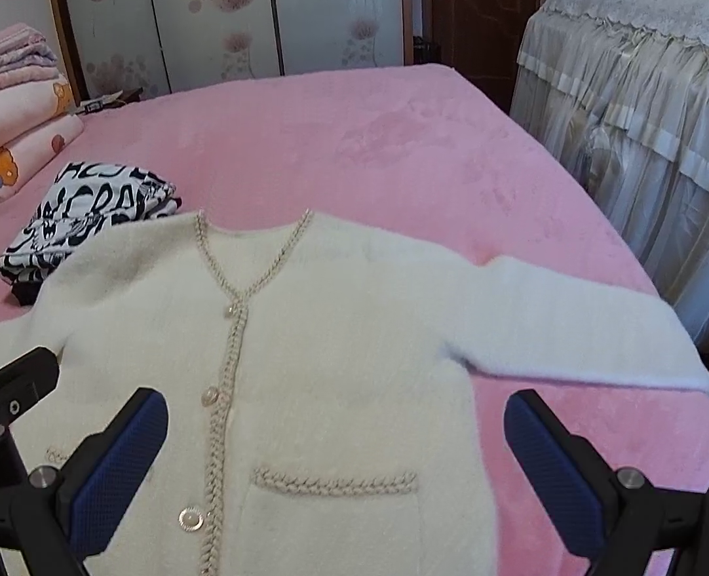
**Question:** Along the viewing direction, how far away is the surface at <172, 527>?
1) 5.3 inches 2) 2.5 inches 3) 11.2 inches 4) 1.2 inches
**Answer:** 3)

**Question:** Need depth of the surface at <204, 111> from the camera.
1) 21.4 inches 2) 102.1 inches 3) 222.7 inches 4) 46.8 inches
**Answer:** 4)

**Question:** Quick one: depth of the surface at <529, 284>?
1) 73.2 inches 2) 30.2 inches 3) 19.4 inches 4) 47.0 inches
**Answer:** 3)

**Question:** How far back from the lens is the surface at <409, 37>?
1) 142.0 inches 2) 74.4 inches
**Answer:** 2)

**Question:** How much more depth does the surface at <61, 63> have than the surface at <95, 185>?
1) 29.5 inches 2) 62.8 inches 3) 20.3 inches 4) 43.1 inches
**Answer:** 4)

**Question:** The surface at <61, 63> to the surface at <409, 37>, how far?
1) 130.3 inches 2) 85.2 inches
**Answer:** 2)

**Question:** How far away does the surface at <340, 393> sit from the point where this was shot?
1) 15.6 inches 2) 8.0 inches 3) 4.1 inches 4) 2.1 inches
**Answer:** 1)

